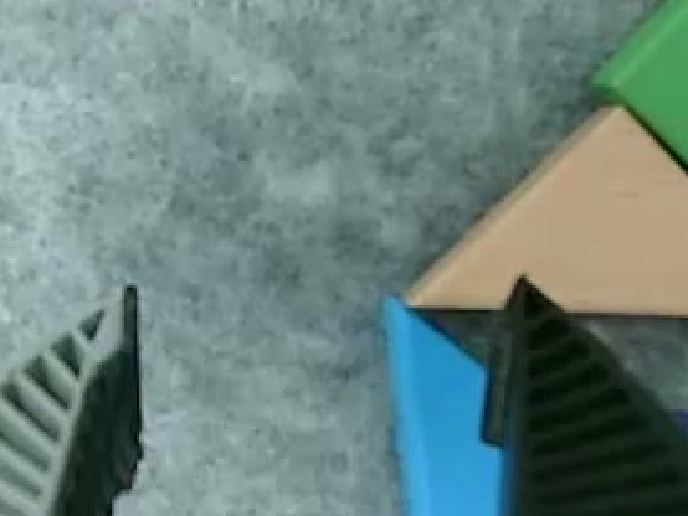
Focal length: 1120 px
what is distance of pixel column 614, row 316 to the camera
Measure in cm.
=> roughly 14 cm
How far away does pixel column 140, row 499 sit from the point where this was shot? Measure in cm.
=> roughly 14 cm
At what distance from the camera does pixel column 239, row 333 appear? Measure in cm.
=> roughly 14 cm
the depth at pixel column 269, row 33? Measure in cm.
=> roughly 13 cm
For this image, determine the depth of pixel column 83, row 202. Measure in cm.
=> roughly 14 cm
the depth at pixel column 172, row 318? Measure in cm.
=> roughly 14 cm
